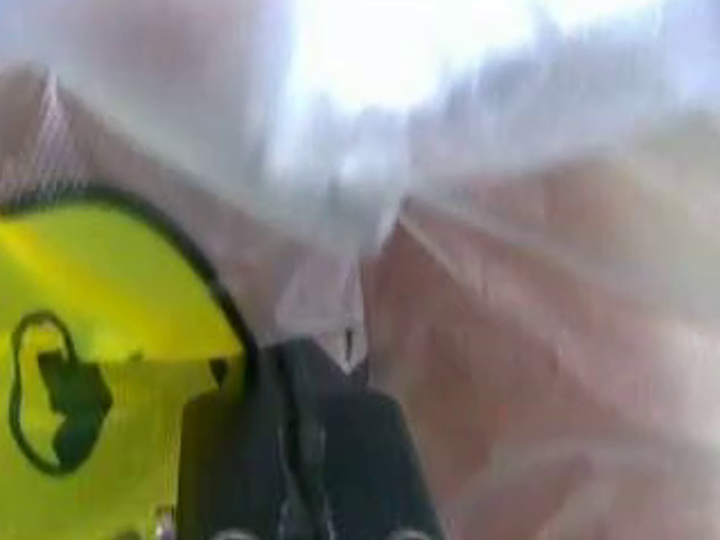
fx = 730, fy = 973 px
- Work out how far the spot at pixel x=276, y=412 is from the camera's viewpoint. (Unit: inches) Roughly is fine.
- 5 in
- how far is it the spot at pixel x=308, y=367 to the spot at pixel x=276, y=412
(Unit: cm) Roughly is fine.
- 1 cm
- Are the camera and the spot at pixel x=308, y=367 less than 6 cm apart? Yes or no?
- No
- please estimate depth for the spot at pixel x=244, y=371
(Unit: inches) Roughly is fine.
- 5 in
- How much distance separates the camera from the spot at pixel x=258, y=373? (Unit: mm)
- 127 mm
